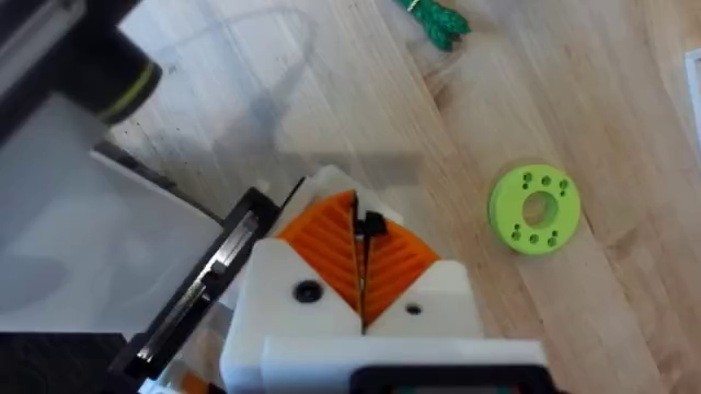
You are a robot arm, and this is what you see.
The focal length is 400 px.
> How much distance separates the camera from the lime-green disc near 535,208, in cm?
approx. 40cm
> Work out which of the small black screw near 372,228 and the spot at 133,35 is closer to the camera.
the small black screw near 372,228
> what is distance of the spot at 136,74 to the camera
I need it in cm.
approx. 9cm
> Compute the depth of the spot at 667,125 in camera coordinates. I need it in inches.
approx. 17in
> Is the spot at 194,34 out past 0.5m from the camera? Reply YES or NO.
NO
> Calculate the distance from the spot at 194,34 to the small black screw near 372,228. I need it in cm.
approx. 28cm
